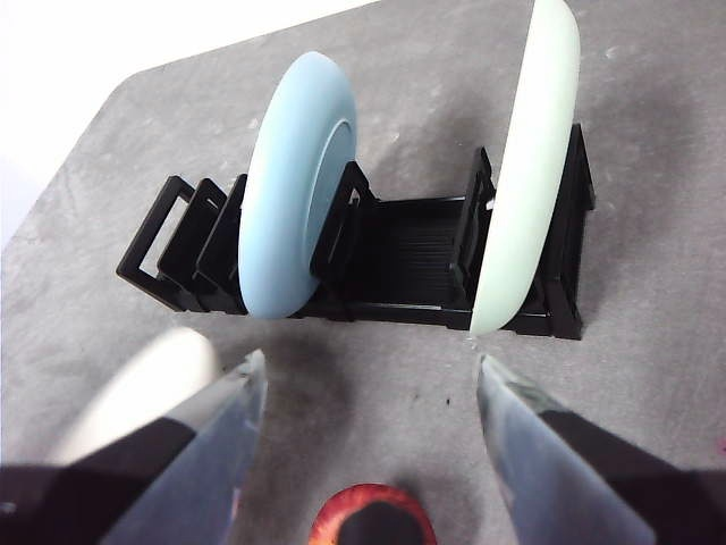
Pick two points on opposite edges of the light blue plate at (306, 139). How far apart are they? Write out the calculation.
Actual span: about 18.0 cm
Edges: (257, 315), (330, 60)
Span in pixels = sqrt((330 - 257)^2 + (315 - 60)^2) = 265 px
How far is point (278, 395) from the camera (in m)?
0.423
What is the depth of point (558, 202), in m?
0.303
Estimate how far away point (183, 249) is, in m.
0.490
